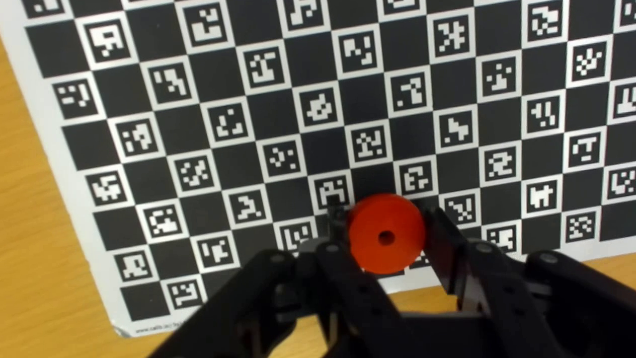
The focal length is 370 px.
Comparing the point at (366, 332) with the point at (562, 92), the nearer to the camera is the point at (366, 332).
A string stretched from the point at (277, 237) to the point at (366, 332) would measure 102 millimetres.
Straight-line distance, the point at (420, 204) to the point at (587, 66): 94 millimetres.
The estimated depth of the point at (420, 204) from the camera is 176 millimetres.
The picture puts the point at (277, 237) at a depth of 177 millimetres.
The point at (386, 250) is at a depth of 164 millimetres.
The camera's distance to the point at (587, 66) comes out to 162 millimetres.
